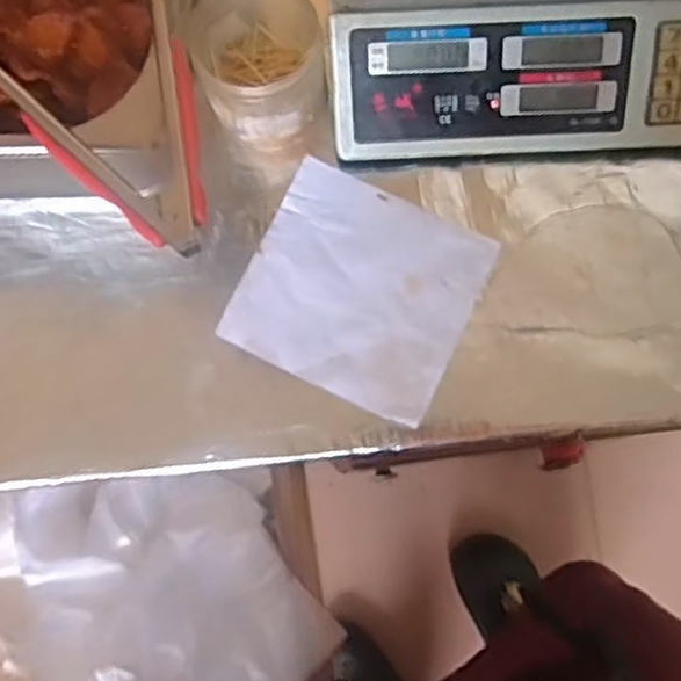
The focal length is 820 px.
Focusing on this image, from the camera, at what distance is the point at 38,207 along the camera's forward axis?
0.580 m

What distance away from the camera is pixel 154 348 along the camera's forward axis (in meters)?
0.559

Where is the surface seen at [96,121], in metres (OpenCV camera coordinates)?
(-0.130, -0.118, 0.430)

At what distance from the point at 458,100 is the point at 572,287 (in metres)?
0.147

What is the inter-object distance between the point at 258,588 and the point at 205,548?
0.052 m

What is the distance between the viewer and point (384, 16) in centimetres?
49.8

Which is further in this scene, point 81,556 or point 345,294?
point 81,556

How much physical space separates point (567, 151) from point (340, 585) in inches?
34.32

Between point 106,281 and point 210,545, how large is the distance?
8.11 inches

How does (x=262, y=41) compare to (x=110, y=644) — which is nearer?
(x=262, y=41)

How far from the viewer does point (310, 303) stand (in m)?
0.555

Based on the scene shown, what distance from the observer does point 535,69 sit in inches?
20.35

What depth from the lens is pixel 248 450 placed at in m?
0.544

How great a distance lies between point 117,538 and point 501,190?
1.319 feet

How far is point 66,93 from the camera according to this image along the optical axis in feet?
1.458

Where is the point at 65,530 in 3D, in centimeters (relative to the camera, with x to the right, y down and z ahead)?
(-21.5, 14.5, 67.2)

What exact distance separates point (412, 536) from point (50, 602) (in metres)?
0.708

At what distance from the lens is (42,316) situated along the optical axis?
56.6cm

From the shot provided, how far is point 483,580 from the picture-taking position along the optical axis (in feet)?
4.134

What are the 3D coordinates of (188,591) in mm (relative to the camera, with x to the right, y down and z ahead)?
(-110, 178, 627)
